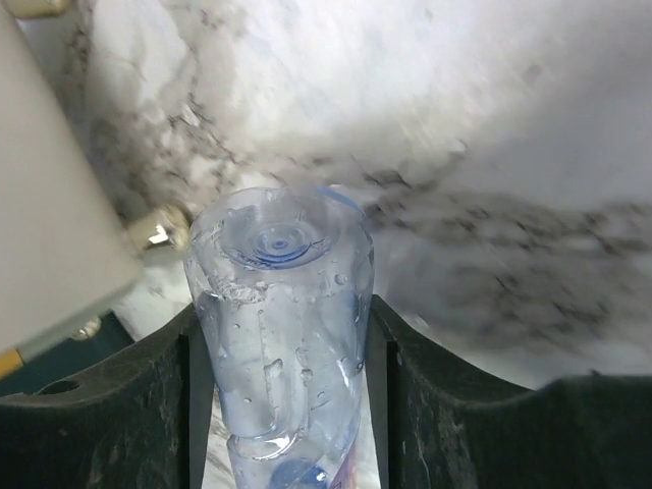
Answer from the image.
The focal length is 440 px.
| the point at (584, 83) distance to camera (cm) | 8.7 |
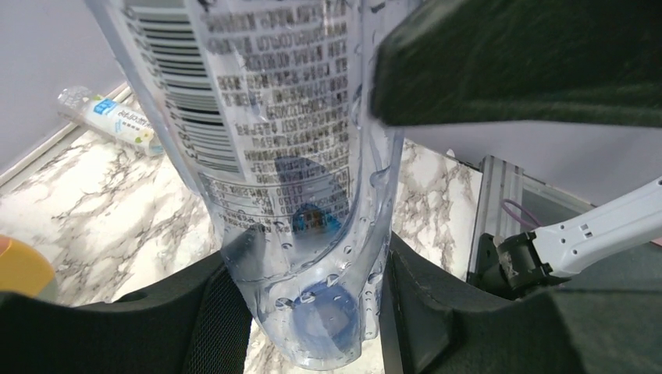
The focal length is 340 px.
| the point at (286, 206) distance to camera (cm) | 6.3 |
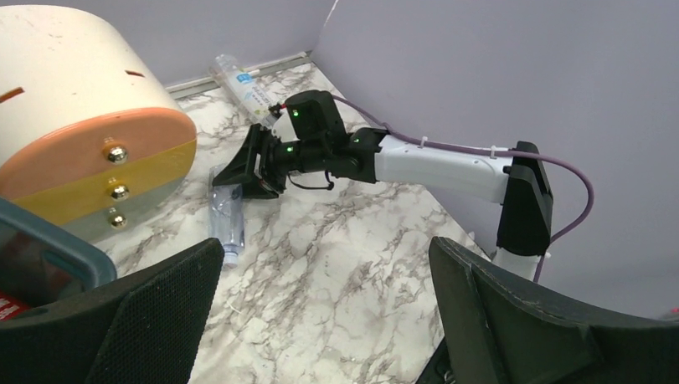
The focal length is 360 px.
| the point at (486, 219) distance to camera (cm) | 91.8 |
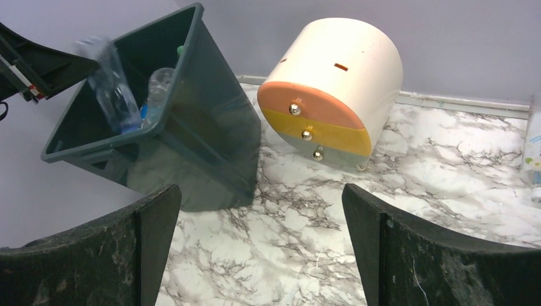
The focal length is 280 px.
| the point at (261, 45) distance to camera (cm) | 75.9 |
